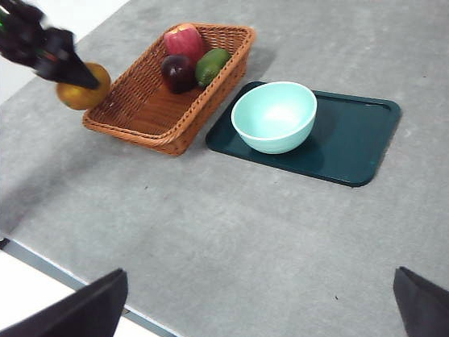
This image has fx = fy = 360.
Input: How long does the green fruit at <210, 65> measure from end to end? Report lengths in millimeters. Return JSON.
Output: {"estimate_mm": 71}
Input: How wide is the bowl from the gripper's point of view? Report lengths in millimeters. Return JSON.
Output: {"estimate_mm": 118}
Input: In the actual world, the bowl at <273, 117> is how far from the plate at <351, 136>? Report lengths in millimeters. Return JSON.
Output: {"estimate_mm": 120}
